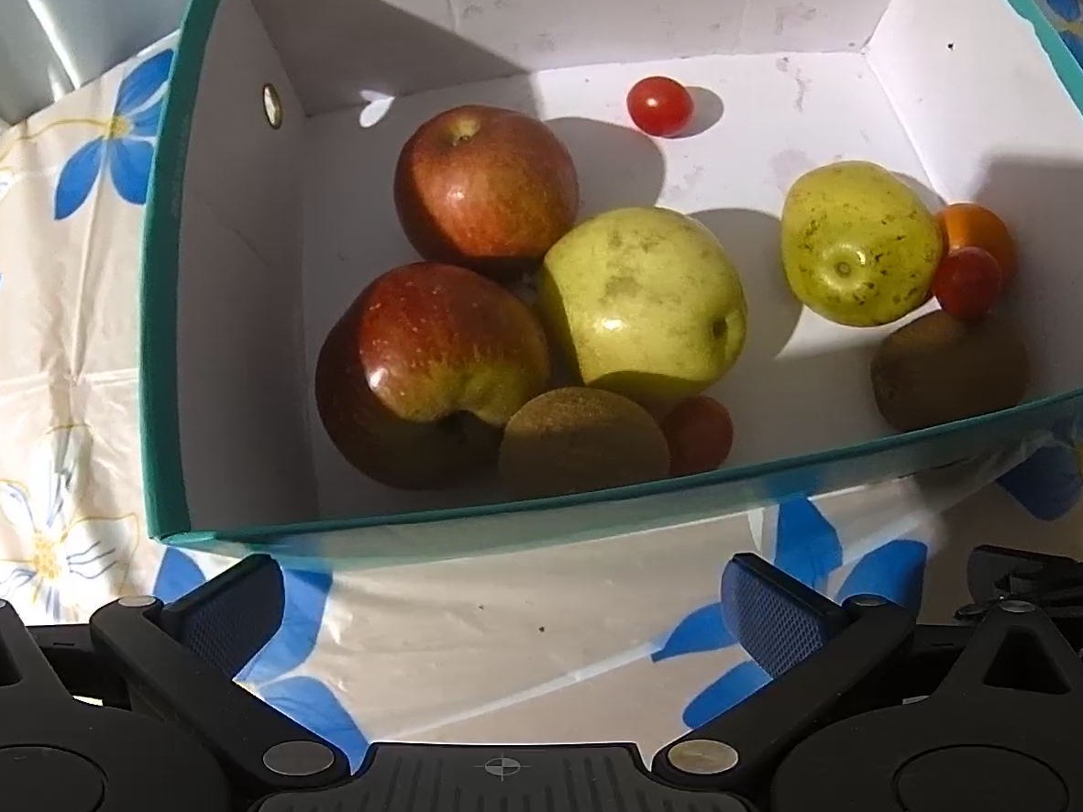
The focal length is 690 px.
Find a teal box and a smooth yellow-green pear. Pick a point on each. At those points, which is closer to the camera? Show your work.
Teal box: pixel (836, 17), depth ≈ 25.6 cm
Smooth yellow-green pear: pixel (643, 302), depth ≈ 18.8 cm
Compare the depths: 18.8 < 25.6
Answer: smooth yellow-green pear
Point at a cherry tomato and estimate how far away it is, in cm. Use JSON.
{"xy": [658, 104], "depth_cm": 25.1}
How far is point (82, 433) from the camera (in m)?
0.25
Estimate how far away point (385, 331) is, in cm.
17.4
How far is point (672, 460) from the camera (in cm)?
21.0
